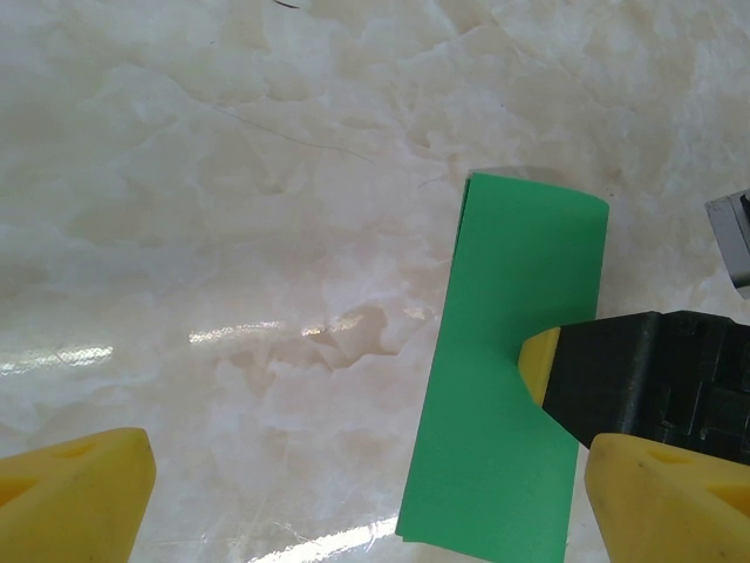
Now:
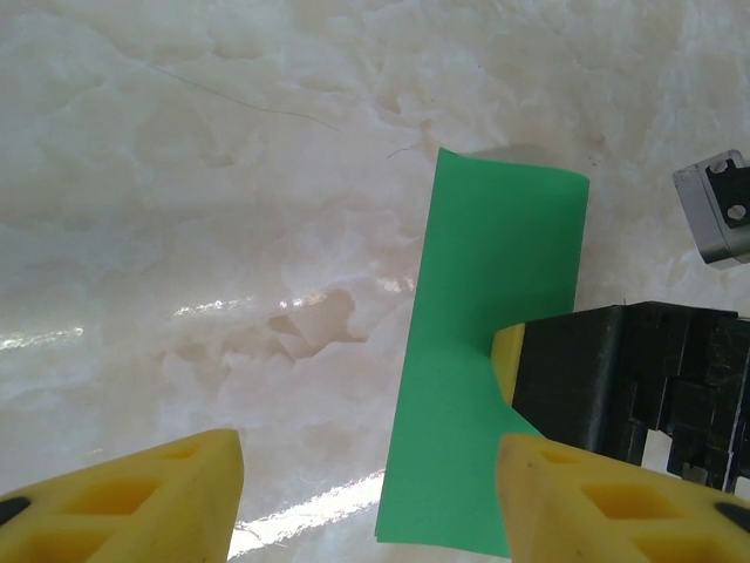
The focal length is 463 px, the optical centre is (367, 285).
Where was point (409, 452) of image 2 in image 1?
[436, 462]
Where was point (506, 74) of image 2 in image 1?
[527, 112]
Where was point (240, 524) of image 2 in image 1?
[278, 523]
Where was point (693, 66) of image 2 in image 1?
[706, 103]
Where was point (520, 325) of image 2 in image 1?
moved
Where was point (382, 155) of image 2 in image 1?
[413, 185]
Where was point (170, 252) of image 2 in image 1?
[226, 269]
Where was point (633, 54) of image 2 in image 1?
[647, 93]
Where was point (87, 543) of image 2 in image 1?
on the gripper
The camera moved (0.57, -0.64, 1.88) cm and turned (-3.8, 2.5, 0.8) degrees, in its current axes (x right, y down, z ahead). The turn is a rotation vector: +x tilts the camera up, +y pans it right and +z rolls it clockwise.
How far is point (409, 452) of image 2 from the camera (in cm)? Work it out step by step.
Match in image 1: (436, 462)
Lens distortion: small
With the camera's turn undone = (436, 462) rotated by (3.8, -2.5, -0.8) degrees = (416, 426)
Shift in y = 426 - 452 = -26 px
Pixels from centre = 426 - 285 = 141 px
Depth = (focal length · move down - pixels from centre · move ahead) / shift = (463 · (-0.64) - 141 · 1.88) / (-26) = (-296.32 - 265.08) / (-26) = -561.4 / (-26) = 21.6 cm
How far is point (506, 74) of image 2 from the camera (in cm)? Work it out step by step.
Match in image 1: (527, 112)
Lens distortion: small
With the camera's turn undone = (527, 112) rotated by (3.8, -2.5, -0.8) degrees = (506, 77)
Shift in y = 77 - 74 = 3 px, too small to triangulate
Depth by eye ≈ 25.3 cm
